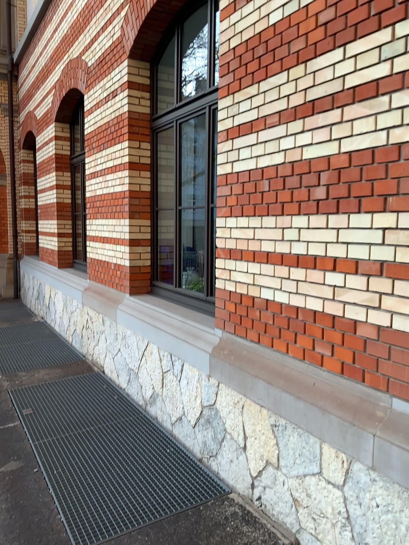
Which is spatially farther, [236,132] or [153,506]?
[236,132]

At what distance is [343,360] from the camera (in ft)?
7.16

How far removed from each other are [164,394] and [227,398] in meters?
0.99

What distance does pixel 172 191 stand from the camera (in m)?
4.36

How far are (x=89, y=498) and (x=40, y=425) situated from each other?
115cm

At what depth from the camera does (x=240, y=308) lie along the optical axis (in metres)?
2.94

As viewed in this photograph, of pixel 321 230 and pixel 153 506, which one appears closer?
pixel 321 230

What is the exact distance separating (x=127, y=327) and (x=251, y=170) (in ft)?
7.61

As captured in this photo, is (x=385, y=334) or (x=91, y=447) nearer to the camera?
(x=385, y=334)

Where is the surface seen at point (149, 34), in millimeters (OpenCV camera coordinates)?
(-521, -2224, 4324)

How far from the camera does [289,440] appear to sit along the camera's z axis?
238 centimetres

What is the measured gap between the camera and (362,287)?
207cm

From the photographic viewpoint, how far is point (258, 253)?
275 centimetres

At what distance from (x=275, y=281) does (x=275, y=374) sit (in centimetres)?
53

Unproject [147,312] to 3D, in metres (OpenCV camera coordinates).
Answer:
(-0.51, 0.42, 4.04)

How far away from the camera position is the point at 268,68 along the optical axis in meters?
2.57

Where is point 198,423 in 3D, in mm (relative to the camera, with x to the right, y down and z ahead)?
(-40, 1141, 3283)

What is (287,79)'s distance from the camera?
7.99 ft

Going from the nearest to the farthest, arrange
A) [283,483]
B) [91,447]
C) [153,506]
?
[283,483] < [153,506] < [91,447]

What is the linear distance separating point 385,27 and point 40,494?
122 inches

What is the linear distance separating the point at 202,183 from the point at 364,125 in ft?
6.42

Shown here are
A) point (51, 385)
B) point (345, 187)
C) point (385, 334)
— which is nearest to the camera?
point (385, 334)

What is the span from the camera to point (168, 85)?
14.4 feet
